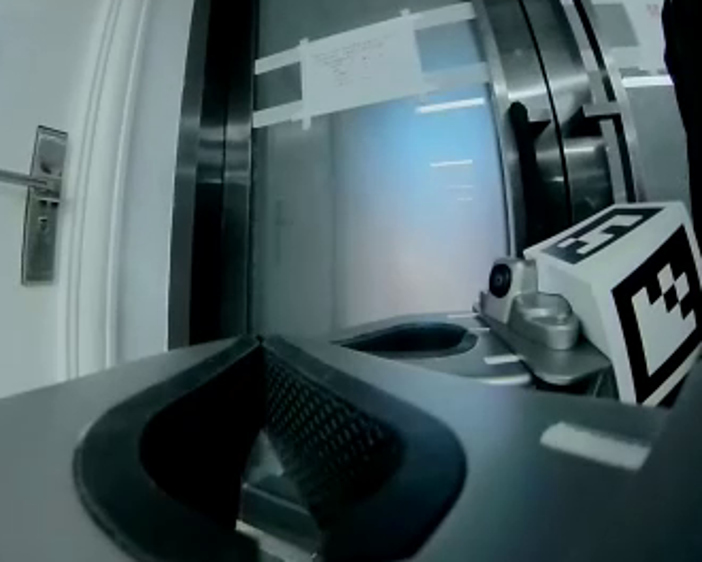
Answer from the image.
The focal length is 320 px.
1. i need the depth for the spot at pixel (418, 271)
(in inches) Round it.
31 inches
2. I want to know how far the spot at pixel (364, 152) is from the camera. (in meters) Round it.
0.79 meters
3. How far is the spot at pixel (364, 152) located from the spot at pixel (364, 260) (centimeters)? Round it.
28 centimeters
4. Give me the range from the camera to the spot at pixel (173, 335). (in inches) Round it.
32 inches
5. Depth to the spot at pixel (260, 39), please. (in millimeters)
829 millimeters
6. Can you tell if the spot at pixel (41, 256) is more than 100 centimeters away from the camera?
no
